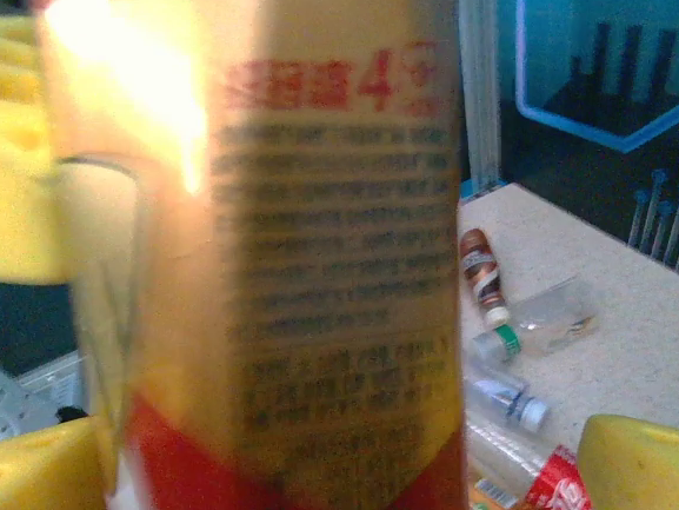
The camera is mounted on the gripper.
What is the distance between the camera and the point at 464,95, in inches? It's roughly 32.6 in from the lens.
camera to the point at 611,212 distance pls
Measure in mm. Estimated at 677 mm.
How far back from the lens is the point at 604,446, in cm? Its depth is about 8.4 cm.
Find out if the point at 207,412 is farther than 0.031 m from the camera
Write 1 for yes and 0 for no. 1
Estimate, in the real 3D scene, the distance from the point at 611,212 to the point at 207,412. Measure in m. That's roughly 0.750 m.
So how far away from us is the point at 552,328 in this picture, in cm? Roughly 58.8 cm.
